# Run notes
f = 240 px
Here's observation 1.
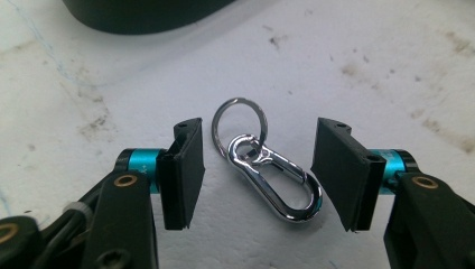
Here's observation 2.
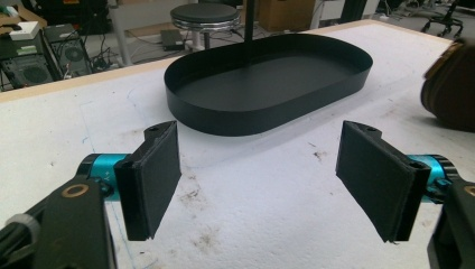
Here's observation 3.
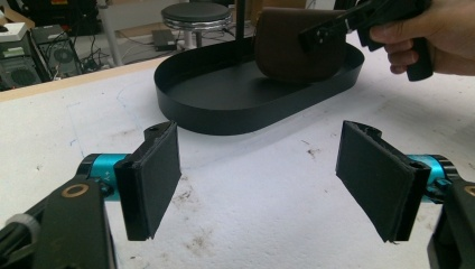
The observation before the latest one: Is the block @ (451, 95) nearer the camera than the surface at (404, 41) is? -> Yes.
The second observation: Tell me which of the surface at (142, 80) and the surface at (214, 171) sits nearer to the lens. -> From the camera's viewpoint, the closer of the surface at (142, 80) and the surface at (214, 171) is the surface at (214, 171).
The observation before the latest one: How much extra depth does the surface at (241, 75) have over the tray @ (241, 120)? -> From the camera, the surface at (241, 75) is more distant than the tray @ (241, 120) by 0.108 m.
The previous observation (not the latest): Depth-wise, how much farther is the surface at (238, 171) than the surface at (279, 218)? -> The depth of the surface at (238, 171) exceeds that of the surface at (279, 218) by 0.032 m.
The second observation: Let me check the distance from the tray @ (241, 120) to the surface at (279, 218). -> Straight-line distance, the tray @ (241, 120) to the surface at (279, 218): 0.095 m.
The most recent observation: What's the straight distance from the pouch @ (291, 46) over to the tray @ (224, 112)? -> Taking depth into account, the pouch @ (291, 46) and the tray @ (224, 112) are 0.131 m apart.
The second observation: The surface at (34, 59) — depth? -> From the lens, the surface at (34, 59) is about 1.038 m away.
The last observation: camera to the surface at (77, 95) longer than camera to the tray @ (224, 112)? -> Yes.
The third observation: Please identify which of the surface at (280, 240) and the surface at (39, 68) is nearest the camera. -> Between the surface at (280, 240) and the surface at (39, 68), the one closer to the camera is the surface at (280, 240).
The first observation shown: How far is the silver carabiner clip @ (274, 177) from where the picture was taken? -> In camera coordinates, the silver carabiner clip @ (274, 177) has a depth of 0.110 m.
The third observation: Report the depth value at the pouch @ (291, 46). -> Relative to the camera, the pouch @ (291, 46) sits at a depth of 0.284 m.
